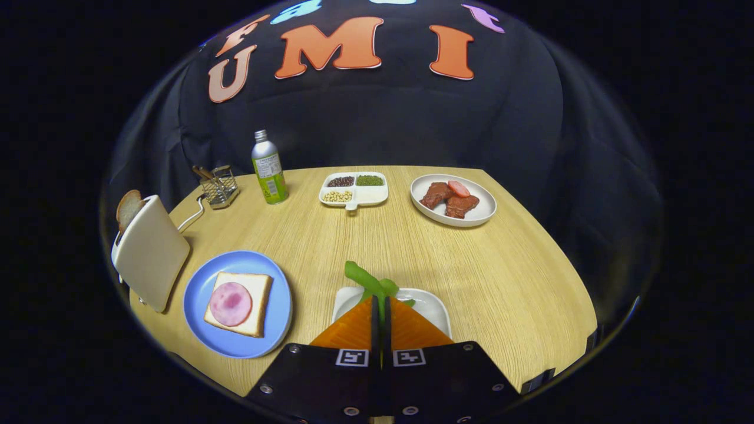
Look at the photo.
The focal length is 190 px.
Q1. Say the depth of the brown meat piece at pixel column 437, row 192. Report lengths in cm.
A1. 41.2 centimeters.

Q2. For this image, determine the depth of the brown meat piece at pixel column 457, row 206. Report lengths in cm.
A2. 38.4 centimeters.

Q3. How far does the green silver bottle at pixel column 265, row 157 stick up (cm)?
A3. 18.8 centimeters.

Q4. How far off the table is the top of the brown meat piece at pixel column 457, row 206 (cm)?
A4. 2.5 centimeters.

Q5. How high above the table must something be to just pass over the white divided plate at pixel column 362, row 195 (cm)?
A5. 1.7 centimeters.

